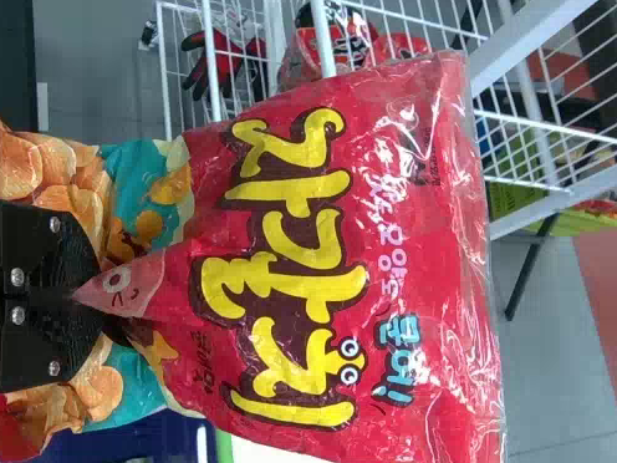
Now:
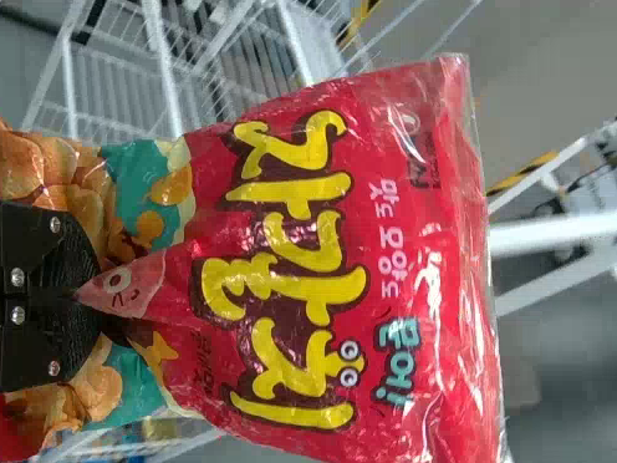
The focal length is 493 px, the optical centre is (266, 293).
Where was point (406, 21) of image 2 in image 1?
out of view
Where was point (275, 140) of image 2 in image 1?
moved
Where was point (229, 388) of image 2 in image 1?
moved
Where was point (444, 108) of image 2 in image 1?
moved
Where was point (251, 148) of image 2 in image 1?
moved
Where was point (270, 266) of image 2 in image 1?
moved
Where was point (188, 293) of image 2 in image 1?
moved
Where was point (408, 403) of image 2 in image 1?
moved
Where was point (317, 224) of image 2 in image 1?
moved
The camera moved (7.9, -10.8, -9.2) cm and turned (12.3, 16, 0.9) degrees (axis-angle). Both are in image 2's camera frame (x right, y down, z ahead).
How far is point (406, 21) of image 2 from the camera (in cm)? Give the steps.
Match in image 1: out of view, so can't triangulate
Depth by eye ≈ 186.1 cm
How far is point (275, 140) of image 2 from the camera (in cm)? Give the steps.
Match in image 1: it moved, so can't triangulate
Depth by eye ≈ 16.6 cm
